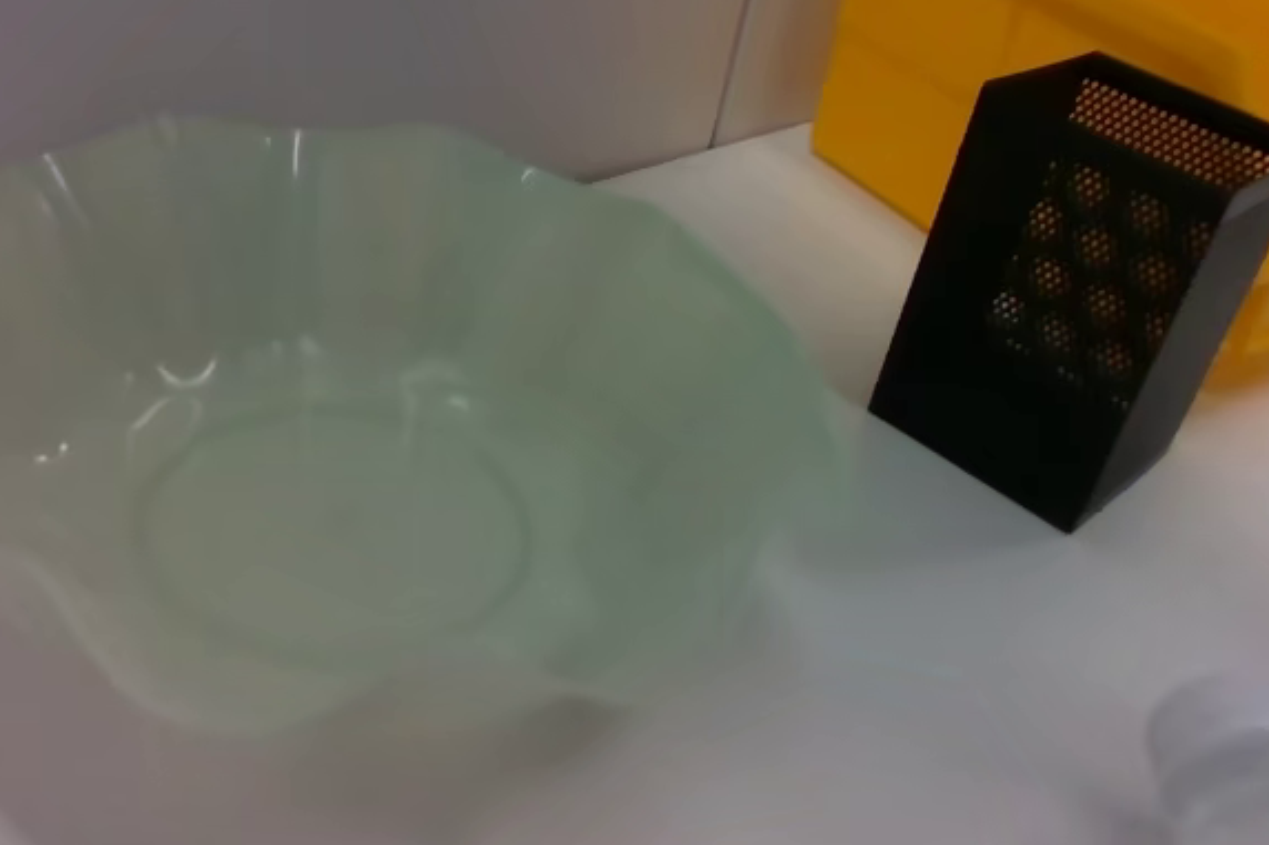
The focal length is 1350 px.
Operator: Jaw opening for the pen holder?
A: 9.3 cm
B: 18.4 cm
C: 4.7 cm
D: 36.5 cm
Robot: A
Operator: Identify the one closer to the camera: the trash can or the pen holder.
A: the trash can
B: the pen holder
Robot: B
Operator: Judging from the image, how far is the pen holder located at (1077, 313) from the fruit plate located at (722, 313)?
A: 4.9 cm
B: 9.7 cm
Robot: B
